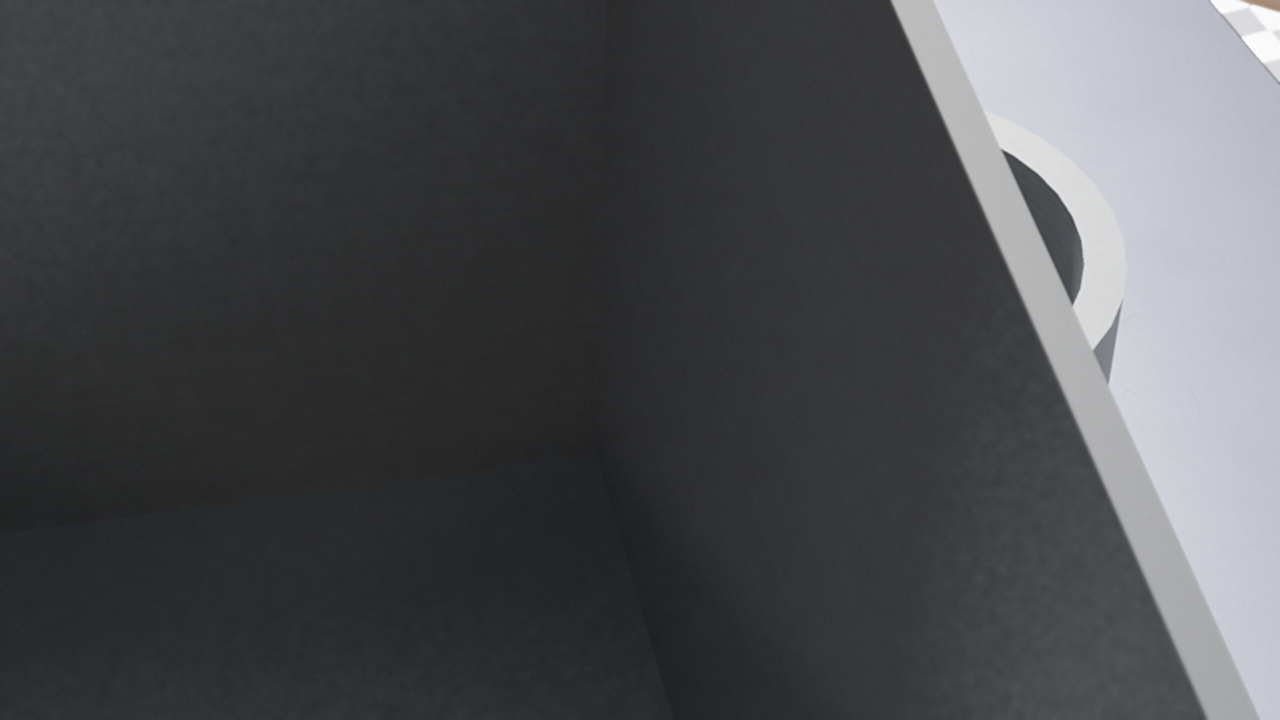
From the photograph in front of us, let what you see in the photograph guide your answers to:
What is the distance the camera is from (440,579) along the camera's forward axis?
61.7 cm

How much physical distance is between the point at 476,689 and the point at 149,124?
0.115 metres

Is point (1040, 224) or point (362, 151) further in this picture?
point (1040, 224)

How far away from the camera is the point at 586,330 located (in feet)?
2.032

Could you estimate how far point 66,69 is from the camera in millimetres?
555

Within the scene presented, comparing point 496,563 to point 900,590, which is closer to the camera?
point 900,590

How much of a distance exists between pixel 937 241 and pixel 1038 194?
0.259 m

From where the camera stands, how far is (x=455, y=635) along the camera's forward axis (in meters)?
0.607

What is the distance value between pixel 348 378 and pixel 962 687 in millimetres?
239

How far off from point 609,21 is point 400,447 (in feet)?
0.336

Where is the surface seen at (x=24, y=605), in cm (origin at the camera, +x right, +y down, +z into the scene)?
(-11.0, 4.4, 61.0)

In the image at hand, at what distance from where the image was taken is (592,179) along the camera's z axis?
595mm

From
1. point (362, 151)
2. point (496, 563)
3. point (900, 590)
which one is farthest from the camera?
point (496, 563)

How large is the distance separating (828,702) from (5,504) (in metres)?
0.206

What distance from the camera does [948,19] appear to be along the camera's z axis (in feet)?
2.450

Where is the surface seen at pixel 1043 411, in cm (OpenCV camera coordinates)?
(4.1, 0.5, 35.0)

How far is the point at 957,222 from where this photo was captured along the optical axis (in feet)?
1.223

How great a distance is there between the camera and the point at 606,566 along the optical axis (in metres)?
0.621

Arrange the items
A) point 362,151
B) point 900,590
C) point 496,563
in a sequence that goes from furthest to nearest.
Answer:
1. point 496,563
2. point 362,151
3. point 900,590

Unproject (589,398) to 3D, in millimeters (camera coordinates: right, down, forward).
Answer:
(-9, 7, 631)

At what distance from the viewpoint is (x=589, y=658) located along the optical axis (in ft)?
1.982

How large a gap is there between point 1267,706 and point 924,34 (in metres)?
0.254
